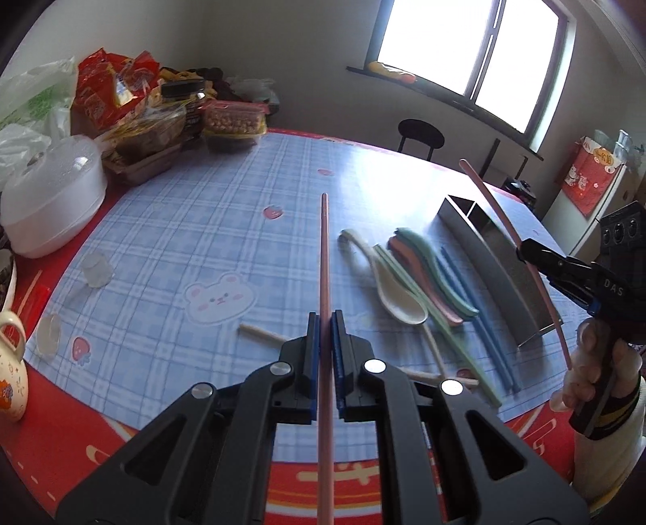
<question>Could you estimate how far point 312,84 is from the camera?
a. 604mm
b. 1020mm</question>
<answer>b. 1020mm</answer>
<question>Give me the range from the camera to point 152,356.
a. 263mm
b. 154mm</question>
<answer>b. 154mm</answer>
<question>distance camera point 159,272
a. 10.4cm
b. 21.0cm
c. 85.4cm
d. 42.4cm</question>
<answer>b. 21.0cm</answer>
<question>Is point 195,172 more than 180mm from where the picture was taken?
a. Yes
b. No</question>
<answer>a. Yes</answer>
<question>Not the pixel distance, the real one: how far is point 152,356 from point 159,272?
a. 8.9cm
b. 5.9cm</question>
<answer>a. 8.9cm</answer>
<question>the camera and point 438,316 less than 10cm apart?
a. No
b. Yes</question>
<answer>a. No</answer>
